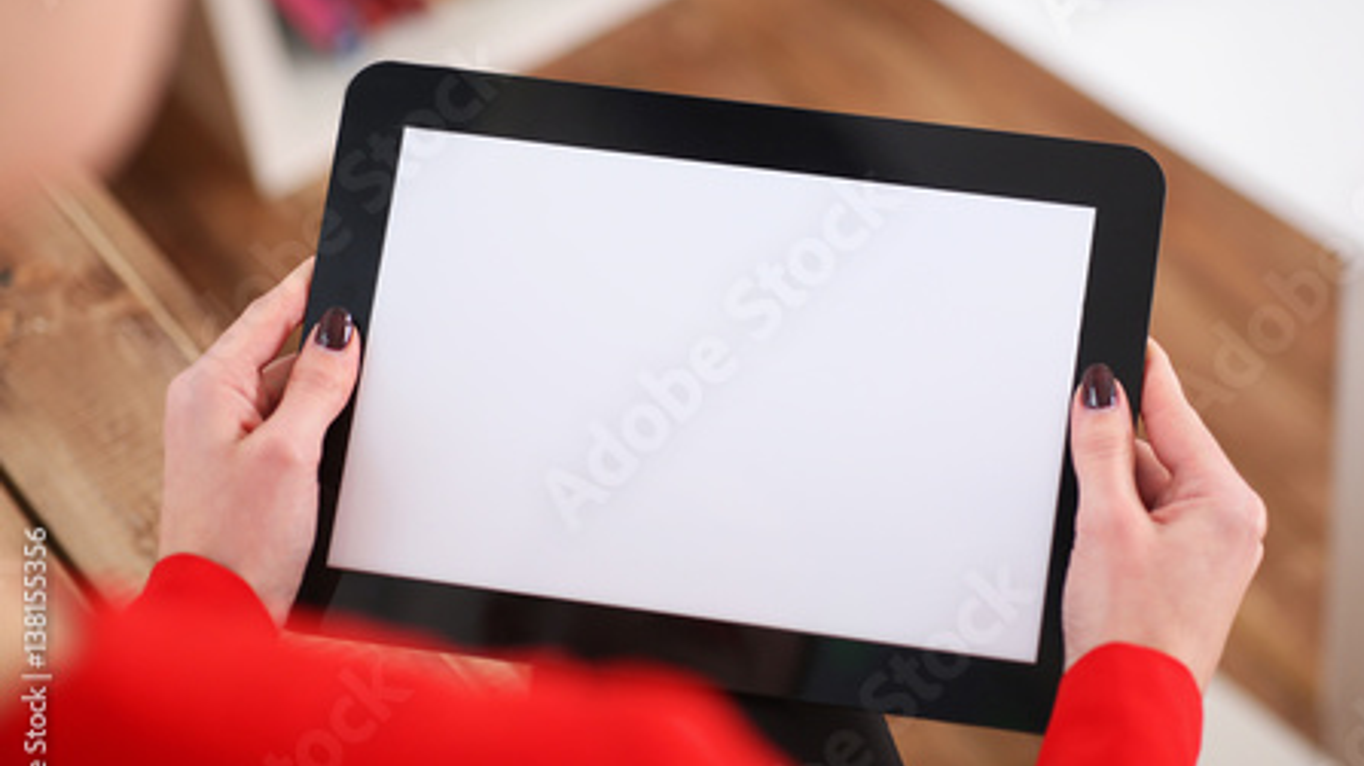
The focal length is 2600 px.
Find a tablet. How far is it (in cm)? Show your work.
Location: (721, 383)
Edge pixels: (312, 321), (1136, 389)
Span in pixels = sqrt((1136 - 312)^2 + (389 - 321)^2) = 827 px
True span: about 25.5 cm
Depth = focal length * true span / span in pixels = 2600 * 25.5 / 827 = 80.2 cm
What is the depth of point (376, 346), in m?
0.800
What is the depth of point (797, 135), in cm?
80.4
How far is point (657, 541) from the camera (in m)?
0.799
